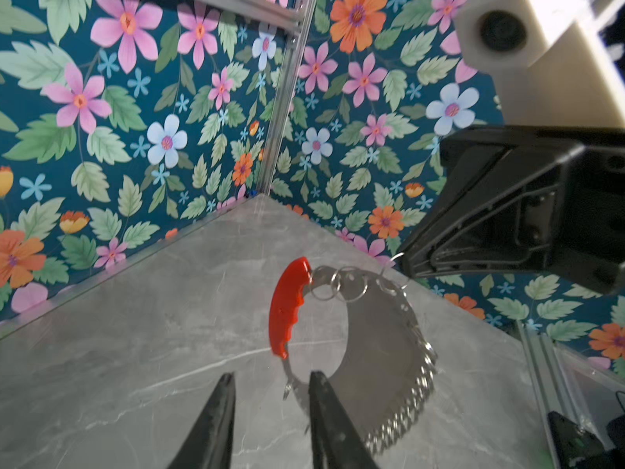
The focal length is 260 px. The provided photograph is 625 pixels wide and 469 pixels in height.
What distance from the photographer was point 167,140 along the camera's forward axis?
43.5 cm

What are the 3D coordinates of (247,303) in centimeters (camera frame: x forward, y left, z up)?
(45.6, 11.9, -11.6)

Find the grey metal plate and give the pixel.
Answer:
(380, 344)

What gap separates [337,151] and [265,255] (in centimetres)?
32.7

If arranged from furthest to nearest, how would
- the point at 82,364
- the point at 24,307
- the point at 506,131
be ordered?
1. the point at 24,307
2. the point at 82,364
3. the point at 506,131

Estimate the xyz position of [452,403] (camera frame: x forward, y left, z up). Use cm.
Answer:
(45.9, -22.0, -25.5)

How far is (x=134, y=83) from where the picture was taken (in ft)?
1.130

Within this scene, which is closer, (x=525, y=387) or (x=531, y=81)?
(x=531, y=81)

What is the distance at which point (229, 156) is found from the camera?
2.011 ft

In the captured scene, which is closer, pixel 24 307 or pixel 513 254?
pixel 513 254

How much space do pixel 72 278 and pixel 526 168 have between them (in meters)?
0.548

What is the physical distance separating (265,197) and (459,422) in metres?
0.611

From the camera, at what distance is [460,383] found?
49.5cm

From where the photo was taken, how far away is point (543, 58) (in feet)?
0.460

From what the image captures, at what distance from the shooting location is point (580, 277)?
0.511 feet

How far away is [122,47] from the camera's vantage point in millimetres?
312

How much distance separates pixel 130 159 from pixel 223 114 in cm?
22.0

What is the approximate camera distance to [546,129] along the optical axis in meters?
0.160
